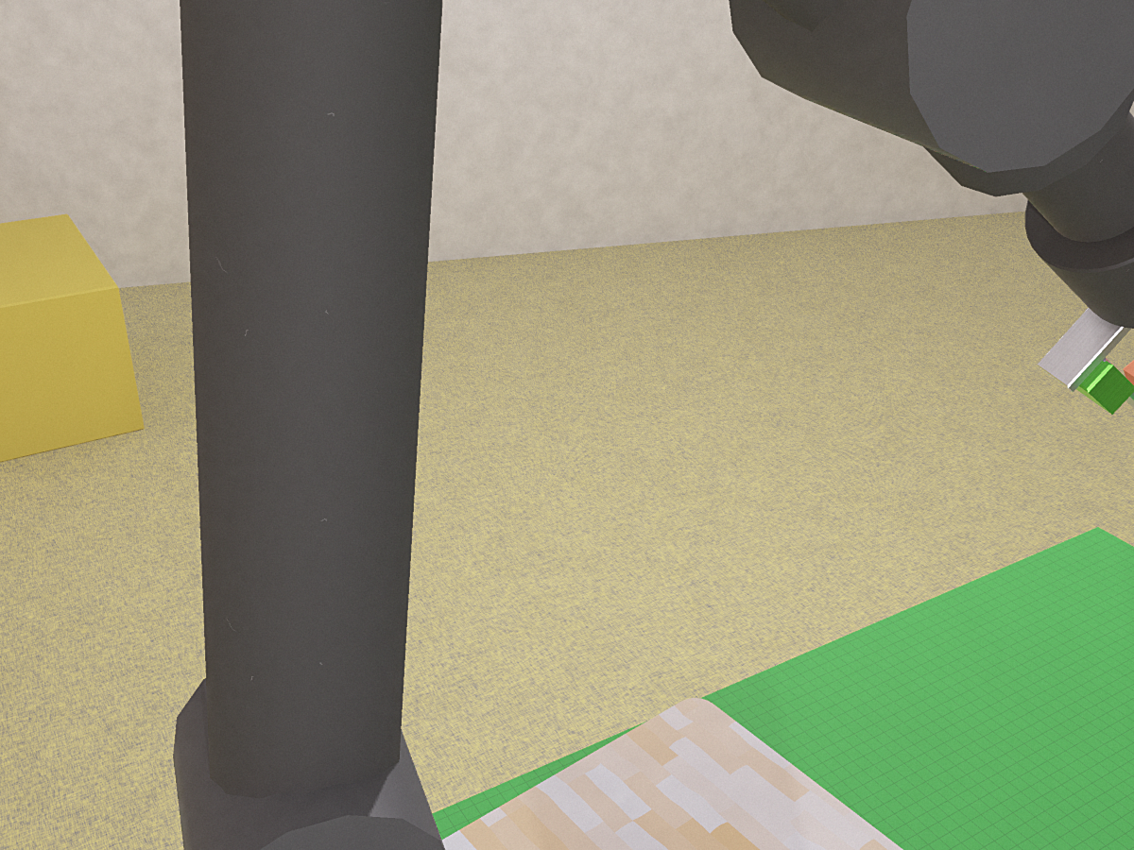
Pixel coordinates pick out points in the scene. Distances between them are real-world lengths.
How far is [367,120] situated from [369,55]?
17 millimetres

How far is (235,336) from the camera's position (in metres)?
0.32

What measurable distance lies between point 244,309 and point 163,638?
1.80m

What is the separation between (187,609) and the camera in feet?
6.68

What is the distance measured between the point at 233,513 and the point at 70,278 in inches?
93.49

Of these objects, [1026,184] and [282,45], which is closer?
[282,45]

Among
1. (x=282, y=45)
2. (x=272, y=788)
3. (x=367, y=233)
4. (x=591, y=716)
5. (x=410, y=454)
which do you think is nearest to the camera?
(x=282, y=45)

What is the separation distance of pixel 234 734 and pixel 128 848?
4.473 ft

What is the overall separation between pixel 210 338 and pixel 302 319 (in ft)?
0.11

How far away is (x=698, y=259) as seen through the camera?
3669 millimetres

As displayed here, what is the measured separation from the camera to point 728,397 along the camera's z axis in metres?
2.81

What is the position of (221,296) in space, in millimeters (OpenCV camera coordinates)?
(-97, -36, 321)

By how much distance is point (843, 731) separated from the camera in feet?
2.31

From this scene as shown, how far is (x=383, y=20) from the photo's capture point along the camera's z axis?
0.954 feet

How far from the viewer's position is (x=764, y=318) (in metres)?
3.25

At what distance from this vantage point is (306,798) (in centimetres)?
39.4

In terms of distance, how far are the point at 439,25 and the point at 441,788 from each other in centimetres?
151.2

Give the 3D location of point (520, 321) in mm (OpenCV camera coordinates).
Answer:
(-131, -290, 3202)

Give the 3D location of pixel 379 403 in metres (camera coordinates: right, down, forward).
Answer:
(-0.056, -0.006, 0.342)

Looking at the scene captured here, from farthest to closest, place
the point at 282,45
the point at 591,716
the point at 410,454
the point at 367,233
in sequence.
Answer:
the point at 591,716
the point at 410,454
the point at 367,233
the point at 282,45

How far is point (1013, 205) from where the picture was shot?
4.14 meters

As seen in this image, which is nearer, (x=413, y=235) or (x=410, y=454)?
(x=413, y=235)

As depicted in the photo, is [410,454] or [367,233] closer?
[367,233]
